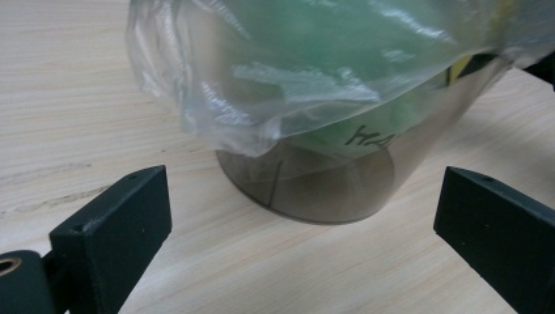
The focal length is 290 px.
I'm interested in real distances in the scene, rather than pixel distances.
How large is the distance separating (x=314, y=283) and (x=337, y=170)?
0.198 ft

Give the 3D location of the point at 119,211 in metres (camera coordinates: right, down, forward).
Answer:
(-0.036, 0.013, 0.065)

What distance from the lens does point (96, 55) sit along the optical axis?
0.265 m

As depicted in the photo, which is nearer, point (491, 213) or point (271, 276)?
point (491, 213)

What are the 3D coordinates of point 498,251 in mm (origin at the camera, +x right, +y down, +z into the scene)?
(57, 24, 72)

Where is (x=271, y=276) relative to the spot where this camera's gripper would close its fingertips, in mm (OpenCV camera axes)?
(-13, 54, 33)

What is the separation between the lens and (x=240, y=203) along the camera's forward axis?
0.576 ft

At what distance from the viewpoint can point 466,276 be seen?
0.550 feet

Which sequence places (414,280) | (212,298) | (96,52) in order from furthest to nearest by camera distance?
(96,52) → (414,280) → (212,298)

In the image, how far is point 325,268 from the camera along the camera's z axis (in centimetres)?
15.5

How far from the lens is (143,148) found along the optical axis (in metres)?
0.193

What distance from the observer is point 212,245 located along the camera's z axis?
0.153 metres

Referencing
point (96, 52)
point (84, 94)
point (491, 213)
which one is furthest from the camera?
point (96, 52)

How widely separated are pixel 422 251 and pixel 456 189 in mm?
108

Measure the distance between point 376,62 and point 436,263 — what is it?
0.440 ft

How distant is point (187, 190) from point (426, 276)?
150mm

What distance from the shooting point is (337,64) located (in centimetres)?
10.5

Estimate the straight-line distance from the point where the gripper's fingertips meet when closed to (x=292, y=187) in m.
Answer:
0.045

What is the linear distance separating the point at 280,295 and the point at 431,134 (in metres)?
0.110

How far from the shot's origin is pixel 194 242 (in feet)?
0.498

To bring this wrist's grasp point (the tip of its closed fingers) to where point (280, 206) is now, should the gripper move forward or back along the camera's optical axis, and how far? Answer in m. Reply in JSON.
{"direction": "forward", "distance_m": 0.057}

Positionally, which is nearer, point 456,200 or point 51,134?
point 456,200

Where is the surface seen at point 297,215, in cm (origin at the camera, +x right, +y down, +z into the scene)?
(1.2, 3.5, 17.2)

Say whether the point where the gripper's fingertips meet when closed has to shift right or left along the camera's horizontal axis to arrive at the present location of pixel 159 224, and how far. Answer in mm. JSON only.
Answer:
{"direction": "left", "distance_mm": 45}

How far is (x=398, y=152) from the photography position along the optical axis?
14.3 centimetres

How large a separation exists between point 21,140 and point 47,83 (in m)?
0.070

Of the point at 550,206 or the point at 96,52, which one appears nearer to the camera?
the point at 550,206
